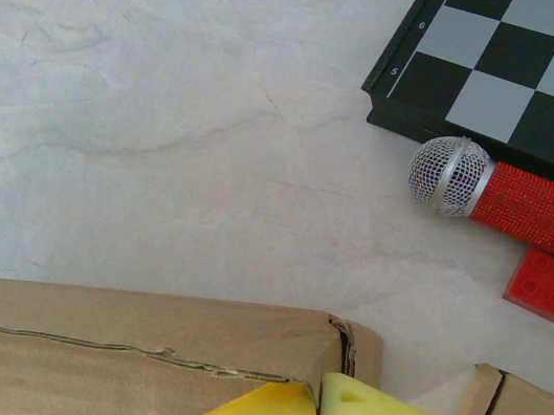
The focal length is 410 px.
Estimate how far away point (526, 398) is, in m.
0.196
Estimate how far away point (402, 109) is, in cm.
27.1
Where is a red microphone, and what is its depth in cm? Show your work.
Location: (526, 203)
Edge pixels: (519, 239), (546, 179)
Apparent size = √((546 - 519)² + (239 - 179)²) = 66 px
Real size ≈ 3.7 cm
Depth = focal length · real size / apparent size = 410 · 3.7 / 66 = 23.0 cm
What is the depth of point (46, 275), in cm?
33.7
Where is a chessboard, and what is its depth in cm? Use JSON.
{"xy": [526, 62], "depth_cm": 25.5}
